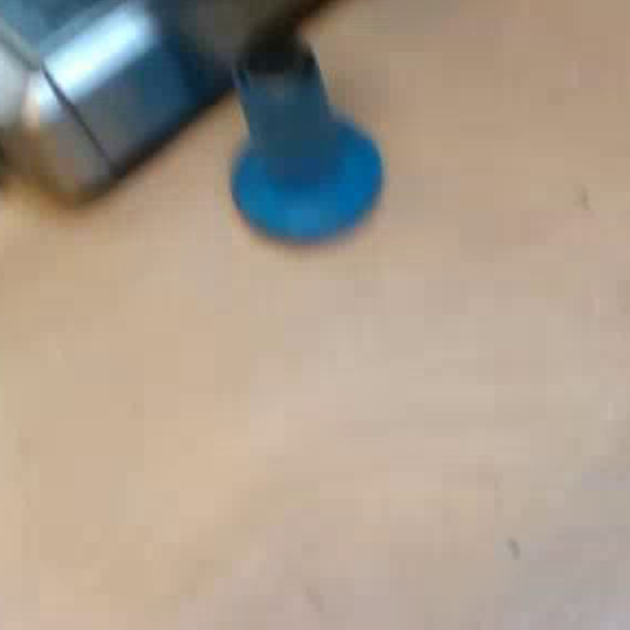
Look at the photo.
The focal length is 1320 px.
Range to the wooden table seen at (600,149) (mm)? 432 millimetres
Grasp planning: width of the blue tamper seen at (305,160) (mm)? 46 millimetres
